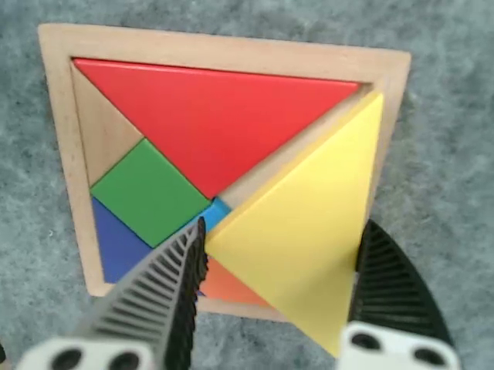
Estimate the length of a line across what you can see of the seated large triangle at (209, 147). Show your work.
Physical size ≈ 4.7 cm
Edges: (205, 195), (216, 71)
Size in pixels = √((216 - 205)² + (195 - 71)²) = 124 px
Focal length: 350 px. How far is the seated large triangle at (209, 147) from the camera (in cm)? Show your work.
Distance = focal length × physical size / size in pixels = 350 × 4.7 / 124 = 13.3 cm
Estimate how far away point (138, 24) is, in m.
0.12
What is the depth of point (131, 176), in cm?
13.7
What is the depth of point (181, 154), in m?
0.13
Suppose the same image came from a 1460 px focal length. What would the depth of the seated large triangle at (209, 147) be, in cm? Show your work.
Distance = focal length × physical size / size in pixels = 1460 × 4.7 / 124 = 55.3 cm
